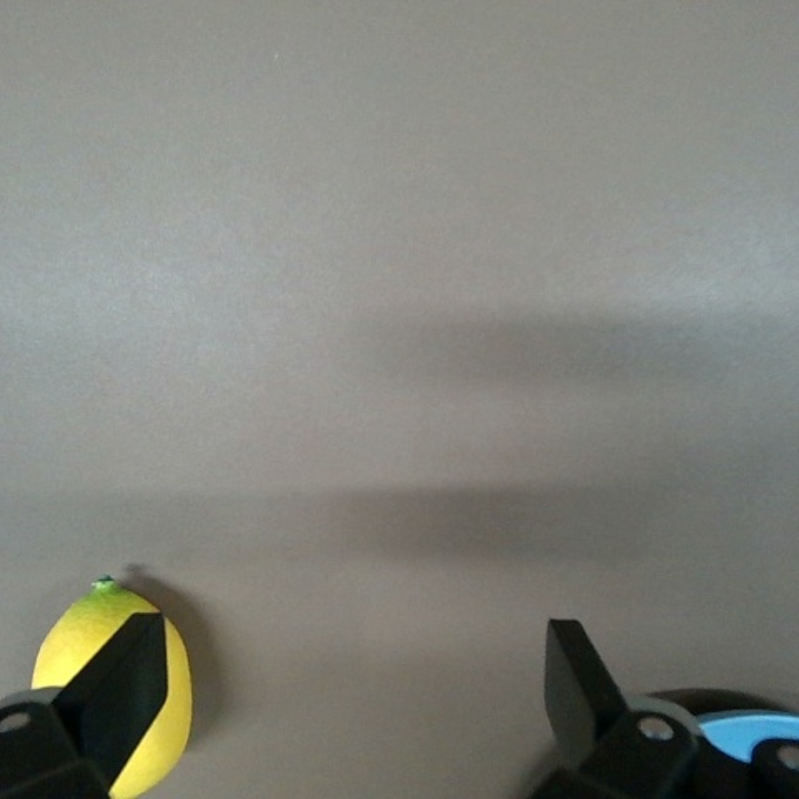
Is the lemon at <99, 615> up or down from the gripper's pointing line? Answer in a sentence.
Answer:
It's down.
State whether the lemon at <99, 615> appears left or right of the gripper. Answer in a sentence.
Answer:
The answer is left.
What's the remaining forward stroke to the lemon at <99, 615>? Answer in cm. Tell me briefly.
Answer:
9.9 cm in the pointing direction.
